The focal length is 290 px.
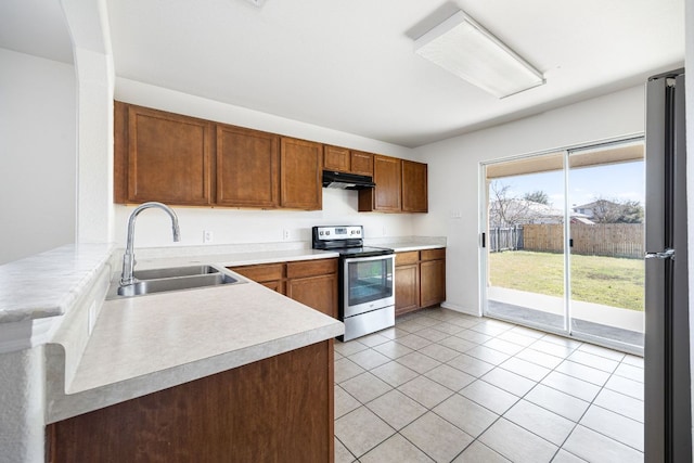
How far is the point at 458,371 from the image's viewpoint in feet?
7.84

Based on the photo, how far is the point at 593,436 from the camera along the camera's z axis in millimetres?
1684

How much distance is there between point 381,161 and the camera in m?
3.91

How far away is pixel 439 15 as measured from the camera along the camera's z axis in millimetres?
1744

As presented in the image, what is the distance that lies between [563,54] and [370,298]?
273 cm

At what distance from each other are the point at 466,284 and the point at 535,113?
224 cm

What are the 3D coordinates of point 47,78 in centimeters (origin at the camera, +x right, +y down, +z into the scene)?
(-233, -119, 223)

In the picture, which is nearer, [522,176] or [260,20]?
[260,20]

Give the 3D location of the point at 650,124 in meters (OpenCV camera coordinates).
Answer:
(1.18, -0.42, 1.12)

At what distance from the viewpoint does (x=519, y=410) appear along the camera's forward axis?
6.26ft

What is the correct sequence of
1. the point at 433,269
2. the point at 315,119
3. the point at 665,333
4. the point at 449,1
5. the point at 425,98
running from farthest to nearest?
the point at 433,269, the point at 315,119, the point at 425,98, the point at 449,1, the point at 665,333

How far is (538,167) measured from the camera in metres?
3.41

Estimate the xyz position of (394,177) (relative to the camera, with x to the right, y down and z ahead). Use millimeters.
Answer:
(669, -768, 4066)

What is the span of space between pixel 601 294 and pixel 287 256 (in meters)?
3.26

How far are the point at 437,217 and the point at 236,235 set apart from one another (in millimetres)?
2892

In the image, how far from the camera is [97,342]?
30.5 inches

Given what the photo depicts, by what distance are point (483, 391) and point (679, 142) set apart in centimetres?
186

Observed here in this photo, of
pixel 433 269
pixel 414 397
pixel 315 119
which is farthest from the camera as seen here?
pixel 433 269

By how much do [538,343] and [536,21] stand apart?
2849 mm

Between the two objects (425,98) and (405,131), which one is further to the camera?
(405,131)

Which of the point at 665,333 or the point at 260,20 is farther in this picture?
the point at 260,20

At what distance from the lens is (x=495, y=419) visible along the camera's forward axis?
1823 millimetres

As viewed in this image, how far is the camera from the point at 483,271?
12.7ft
